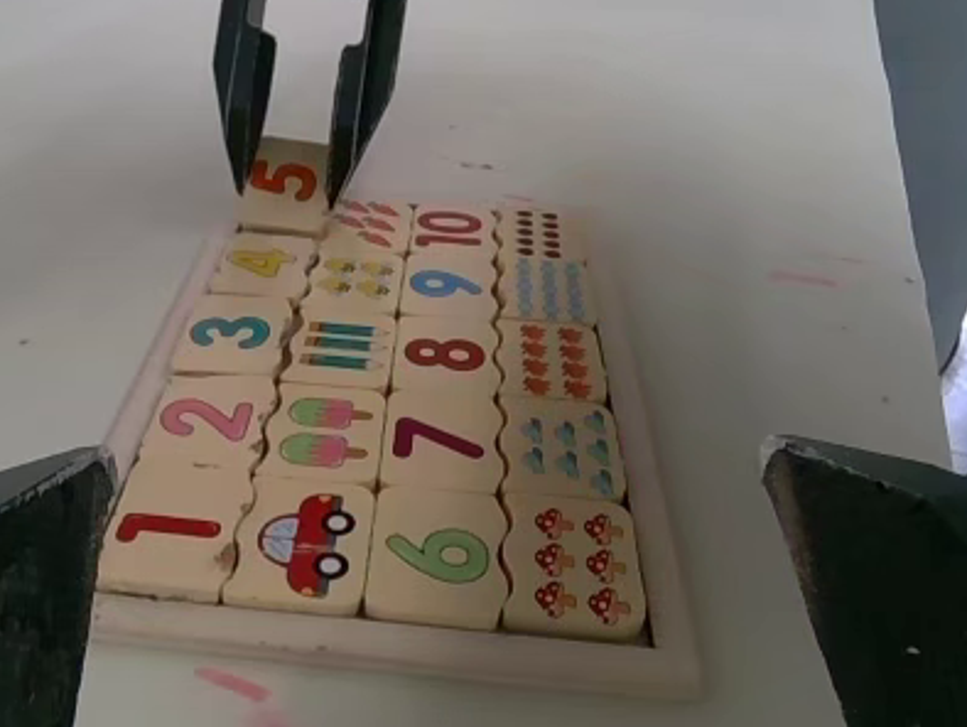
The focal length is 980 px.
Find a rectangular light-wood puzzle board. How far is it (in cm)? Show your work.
Location: (381, 438)
Endpoints: (136, 386), (649, 438)
Size in pixels = √((649 − 136)² + (438 − 386)²) = 516 px
Physical size ≈ 12.8 cm
Depth = focal length × physical size ÷ size in pixels = 980 × 12.8 ÷ 516 = 24.3 cm
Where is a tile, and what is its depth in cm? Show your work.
Location: (435, 573)
Endpoints: (371, 551), (498, 564)
Size in pixels = √((498 − 371)² + (564 − 551)²) = 128 px
Physical size ≈ 2.6 cm
Depth = focal length × physical size ÷ size in pixels = 980 × 2.6 ÷ 128 = 19.9 cm
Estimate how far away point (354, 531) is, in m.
0.206
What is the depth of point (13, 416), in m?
0.239
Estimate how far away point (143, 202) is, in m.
0.336
